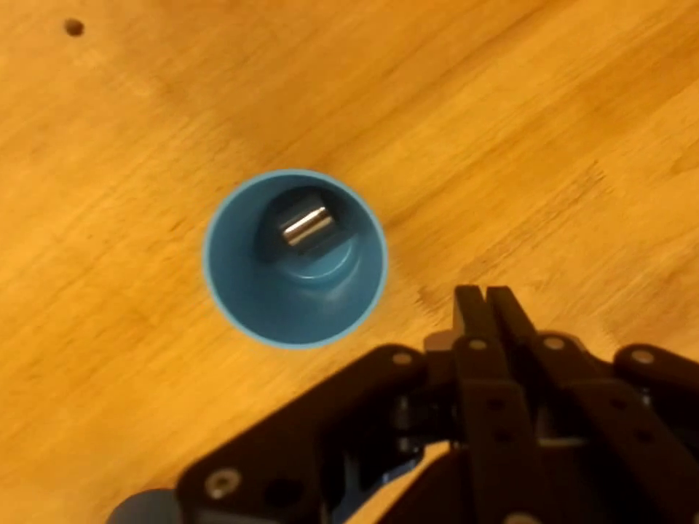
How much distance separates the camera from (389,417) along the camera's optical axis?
115 mm

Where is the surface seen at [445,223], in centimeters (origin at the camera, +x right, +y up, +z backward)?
(5.6, 2.3, -30.9)

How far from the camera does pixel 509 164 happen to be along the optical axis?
302 millimetres

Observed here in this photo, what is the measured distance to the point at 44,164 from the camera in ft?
0.997

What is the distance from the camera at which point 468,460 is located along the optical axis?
0.266 ft

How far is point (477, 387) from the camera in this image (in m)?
0.101

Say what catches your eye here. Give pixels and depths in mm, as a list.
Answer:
- small shiny metal cylinder (309, 224): 300 mm
- cup (291, 313): 291 mm

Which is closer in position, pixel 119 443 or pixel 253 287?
pixel 253 287

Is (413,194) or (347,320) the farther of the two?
(413,194)

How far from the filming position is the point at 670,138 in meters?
0.297

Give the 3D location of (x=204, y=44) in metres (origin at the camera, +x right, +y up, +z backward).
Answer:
(-0.076, 0.115, -0.290)

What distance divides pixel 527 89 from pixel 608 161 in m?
0.064

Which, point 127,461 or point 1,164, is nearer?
point 1,164

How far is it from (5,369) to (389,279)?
0.751 feet

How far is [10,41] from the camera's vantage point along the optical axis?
0.291m

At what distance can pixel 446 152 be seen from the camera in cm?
30.0

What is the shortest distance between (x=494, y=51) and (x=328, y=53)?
91 mm

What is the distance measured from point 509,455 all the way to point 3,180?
317 millimetres
